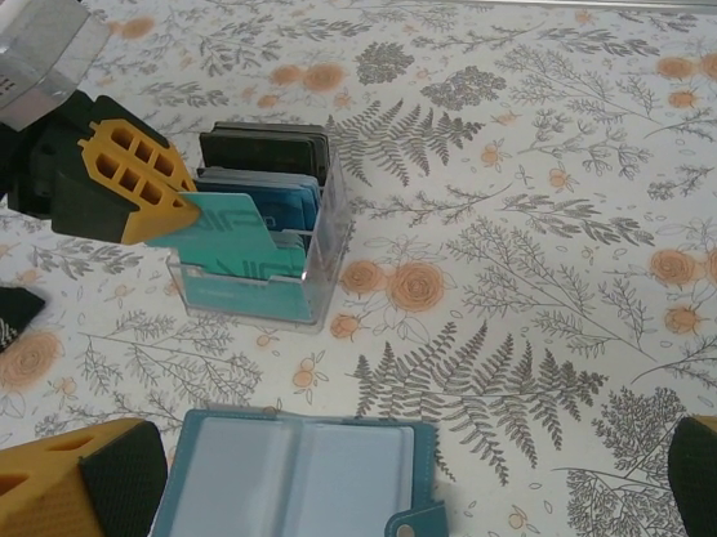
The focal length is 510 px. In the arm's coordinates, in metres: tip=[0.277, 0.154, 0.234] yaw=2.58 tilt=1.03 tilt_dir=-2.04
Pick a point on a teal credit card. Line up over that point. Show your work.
Teal credit card: at (232, 237)
Going straight down, the gripper lands at: (475, 532)
Offset right in the image ≈ -0.137 m
Offset up in the image ≈ 0.160 m
Image right, in the arm's axes = (cos(yaw), sin(yaw)) = (cos(2.58), sin(2.58)) = (-0.846, 0.533)
Image up, in the arm's axes = (-sin(yaw), cos(yaw)) = (-0.533, -0.846)
Move = offset right × image right + offset up × image up = -0.137 × (-0.846, 0.533) + 0.160 × (-0.533, -0.846) = (0.031, -0.208) m
Target = tip + move = (0.277, 0.154) + (0.031, -0.208) = (0.308, -0.054) m
Distance to move = √(0.031² + (-0.208)²) = 0.210 m
Already lined up (within 0.02 m)? 0.210 ≥ 0.02, so no
